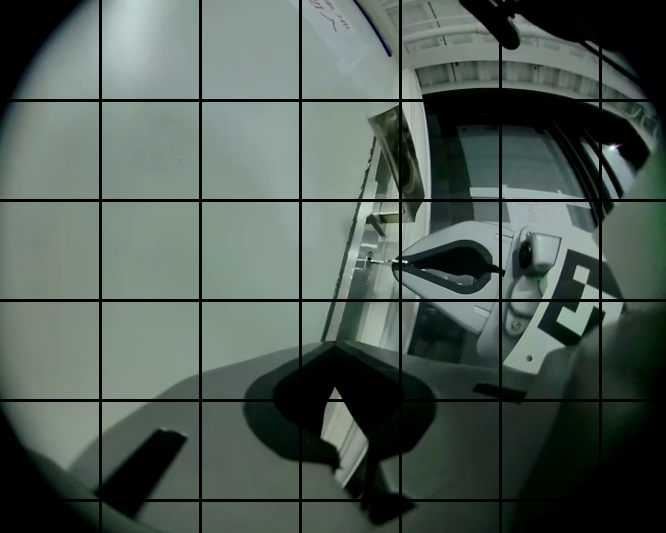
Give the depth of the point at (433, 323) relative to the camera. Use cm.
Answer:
44.0
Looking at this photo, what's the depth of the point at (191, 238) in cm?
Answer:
6.3
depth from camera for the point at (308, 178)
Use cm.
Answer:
11.8
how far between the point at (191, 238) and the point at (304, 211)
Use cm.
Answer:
8.0
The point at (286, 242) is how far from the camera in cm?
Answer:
11.0
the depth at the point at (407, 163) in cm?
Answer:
11.1
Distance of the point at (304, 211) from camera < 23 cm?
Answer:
Yes
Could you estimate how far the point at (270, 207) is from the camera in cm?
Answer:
9.6
